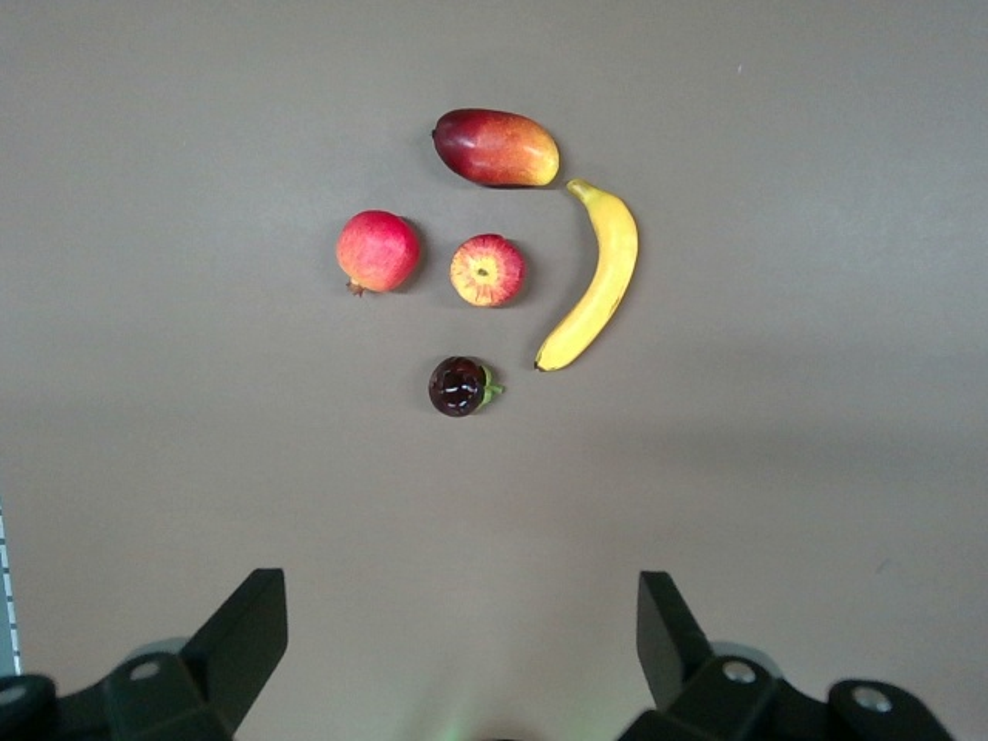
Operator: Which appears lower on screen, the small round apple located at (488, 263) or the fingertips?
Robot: The fingertips
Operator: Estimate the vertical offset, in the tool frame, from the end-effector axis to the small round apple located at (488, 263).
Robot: Up: 0.133 metres
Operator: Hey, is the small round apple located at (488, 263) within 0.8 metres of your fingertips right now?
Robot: Yes
